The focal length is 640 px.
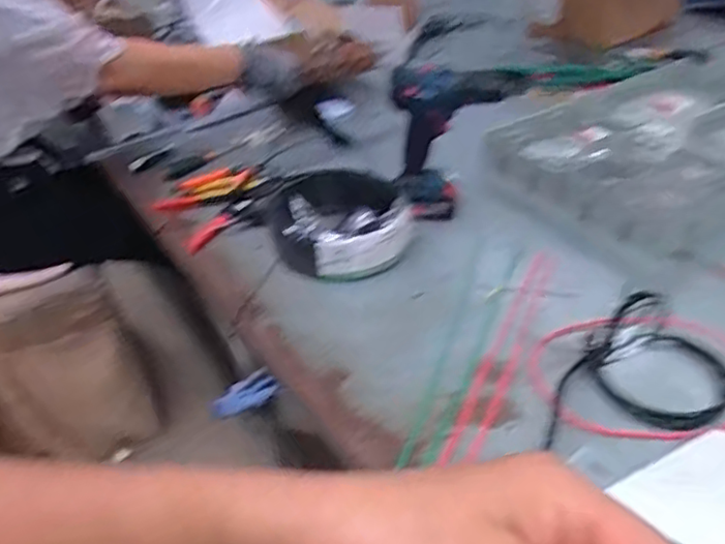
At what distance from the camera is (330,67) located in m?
1.213

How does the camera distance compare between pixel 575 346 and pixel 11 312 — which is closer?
pixel 575 346

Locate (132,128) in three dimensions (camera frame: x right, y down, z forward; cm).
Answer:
(-42.8, -26.7, 121.1)

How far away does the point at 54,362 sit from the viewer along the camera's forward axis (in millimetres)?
1212

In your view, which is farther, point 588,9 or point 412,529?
point 588,9

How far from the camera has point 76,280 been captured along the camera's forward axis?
117.6 centimetres

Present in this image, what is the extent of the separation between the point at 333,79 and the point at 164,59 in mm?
311

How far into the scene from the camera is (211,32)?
1.490m

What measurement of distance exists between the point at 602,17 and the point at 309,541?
58.29 inches

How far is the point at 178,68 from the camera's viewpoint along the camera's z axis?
3.618ft

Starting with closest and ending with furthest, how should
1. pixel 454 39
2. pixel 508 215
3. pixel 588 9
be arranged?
pixel 508 215 → pixel 588 9 → pixel 454 39

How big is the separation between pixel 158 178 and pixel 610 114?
750 millimetres

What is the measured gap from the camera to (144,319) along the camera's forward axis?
155.6cm

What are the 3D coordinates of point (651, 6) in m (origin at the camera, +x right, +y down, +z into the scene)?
(0.649, -0.596, 1.466)

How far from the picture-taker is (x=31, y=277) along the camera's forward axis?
3.782ft

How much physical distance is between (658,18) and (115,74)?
3.980ft

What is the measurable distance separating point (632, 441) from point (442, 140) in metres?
0.558

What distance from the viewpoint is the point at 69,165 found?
118.2 cm

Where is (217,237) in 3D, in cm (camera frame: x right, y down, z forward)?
(-20.8, -5.0, 92.6)

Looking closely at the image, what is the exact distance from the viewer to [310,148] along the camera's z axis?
1136 mm

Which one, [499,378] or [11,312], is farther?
[11,312]

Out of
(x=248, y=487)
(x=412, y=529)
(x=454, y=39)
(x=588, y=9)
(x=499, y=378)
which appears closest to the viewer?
(x=412, y=529)

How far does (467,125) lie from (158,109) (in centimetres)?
56.6
